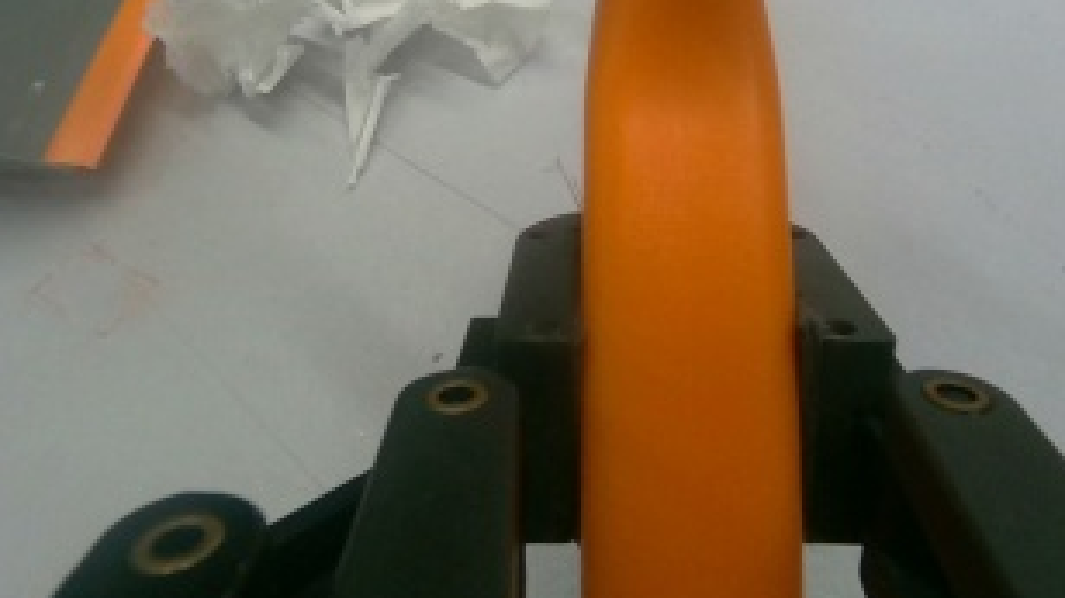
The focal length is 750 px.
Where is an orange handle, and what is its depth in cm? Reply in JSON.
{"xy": [689, 485], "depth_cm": 7.3}
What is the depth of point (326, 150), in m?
0.276
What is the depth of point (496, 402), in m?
0.070
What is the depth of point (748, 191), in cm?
8.3
